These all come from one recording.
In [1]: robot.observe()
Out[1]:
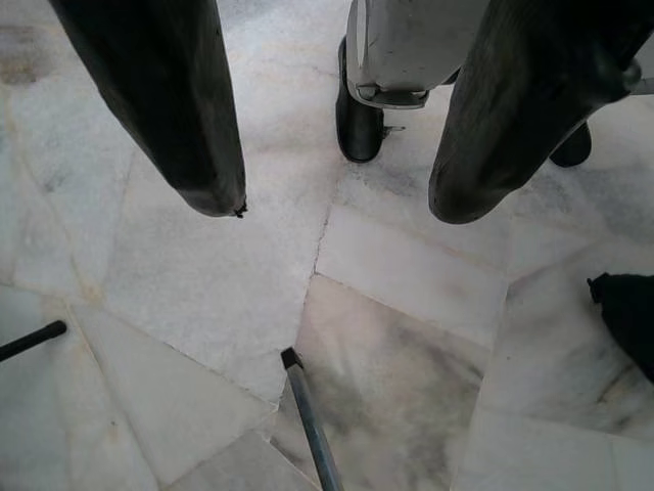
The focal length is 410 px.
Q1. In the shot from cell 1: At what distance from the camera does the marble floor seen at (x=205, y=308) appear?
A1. Around 0.630 metres.

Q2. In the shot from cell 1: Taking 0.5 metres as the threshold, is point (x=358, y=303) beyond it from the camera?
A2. Yes.

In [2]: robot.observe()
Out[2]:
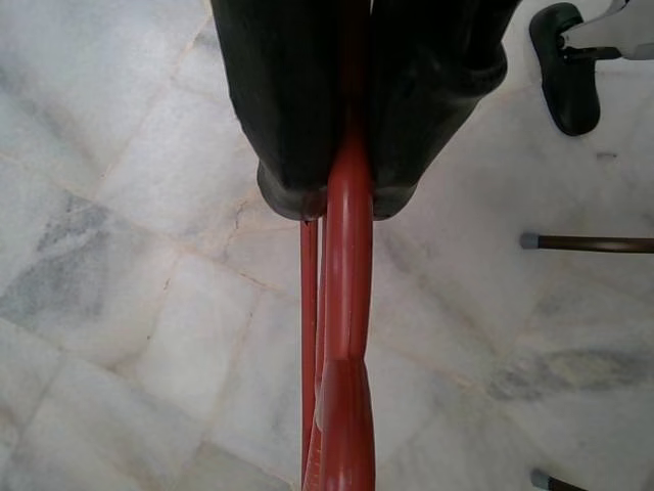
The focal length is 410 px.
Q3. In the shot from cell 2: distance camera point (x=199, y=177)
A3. Around 0.632 metres.

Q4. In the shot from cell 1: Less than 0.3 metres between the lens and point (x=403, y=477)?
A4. No.

